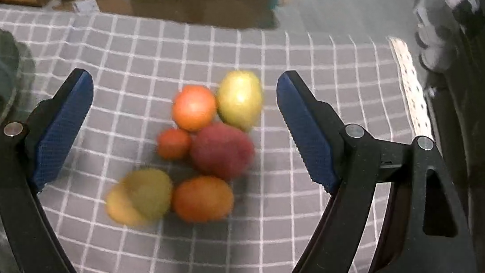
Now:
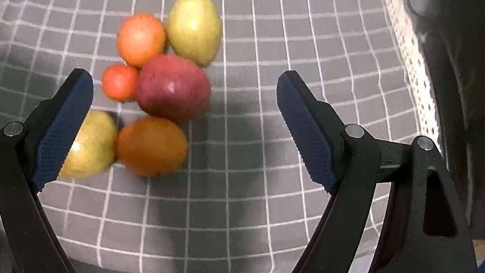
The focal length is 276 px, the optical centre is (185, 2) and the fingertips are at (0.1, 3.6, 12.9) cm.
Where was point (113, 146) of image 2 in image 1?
[168, 199]
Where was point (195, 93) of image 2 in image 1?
[239, 154]
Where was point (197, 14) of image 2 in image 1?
[246, 89]
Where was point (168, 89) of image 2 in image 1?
[216, 151]
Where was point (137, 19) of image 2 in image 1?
[193, 92]
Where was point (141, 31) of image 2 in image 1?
[197, 103]
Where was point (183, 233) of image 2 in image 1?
[224, 269]
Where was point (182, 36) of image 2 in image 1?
[232, 107]
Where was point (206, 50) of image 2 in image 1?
[250, 119]
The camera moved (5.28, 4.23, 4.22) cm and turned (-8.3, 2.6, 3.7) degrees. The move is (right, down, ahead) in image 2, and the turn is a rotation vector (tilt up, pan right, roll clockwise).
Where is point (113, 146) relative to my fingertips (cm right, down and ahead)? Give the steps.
In image 1: (168, 199)
Lens distortion: too large to triangulate
Depth ≈ 22.9 cm
Right of the camera ≈ -6.8 cm
Down from the camera ≈ 13.6 cm
Offset = (right, down, depth) - fingertips = (-6.8, 13.6, 22.9) - (0.1, 3.6, 12.9) = (-6.9, 10.0, 10.0) cm
Between the fingers? no
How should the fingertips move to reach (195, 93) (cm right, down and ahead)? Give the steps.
In image 1: (239, 154)
Lens distortion: too large to triangulate
Depth ≈ 24.6 cm
Right of the camera ≈ 1.0 cm
Down from the camera ≈ 8.5 cm
Offset = (right, down, depth) - fingertips = (1.0, 8.5, 24.6) - (0.1, 3.6, 12.9) = (0.9, 4.9, 11.7) cm
Between the fingers? no
